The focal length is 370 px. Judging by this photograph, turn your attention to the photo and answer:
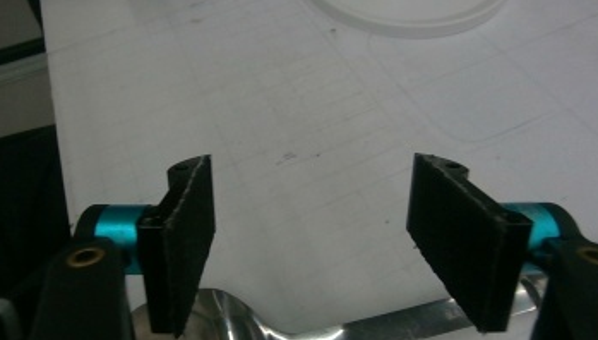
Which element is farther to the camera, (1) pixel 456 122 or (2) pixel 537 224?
(1) pixel 456 122

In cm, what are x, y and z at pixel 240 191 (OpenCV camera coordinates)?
(-4.1, 1.5, 26.1)

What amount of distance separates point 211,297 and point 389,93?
20.7 centimetres

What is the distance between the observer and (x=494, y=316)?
7.7 centimetres

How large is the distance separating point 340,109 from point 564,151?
0.161 m

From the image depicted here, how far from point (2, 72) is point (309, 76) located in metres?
1.487

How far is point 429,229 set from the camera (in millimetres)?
97

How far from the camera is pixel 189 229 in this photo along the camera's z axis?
0.261ft

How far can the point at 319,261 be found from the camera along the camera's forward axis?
235 mm

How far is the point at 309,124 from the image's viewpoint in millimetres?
291

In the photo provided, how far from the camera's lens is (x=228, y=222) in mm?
249

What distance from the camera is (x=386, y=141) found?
0.924 ft

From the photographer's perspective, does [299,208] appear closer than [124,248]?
No

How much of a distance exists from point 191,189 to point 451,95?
27.3cm

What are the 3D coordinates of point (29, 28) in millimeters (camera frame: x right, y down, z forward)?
(-1097, -577, 1433)

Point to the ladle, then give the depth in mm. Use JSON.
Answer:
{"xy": [322, 337], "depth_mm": 210}

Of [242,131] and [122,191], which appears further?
[242,131]

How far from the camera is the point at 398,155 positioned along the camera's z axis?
0.275 metres
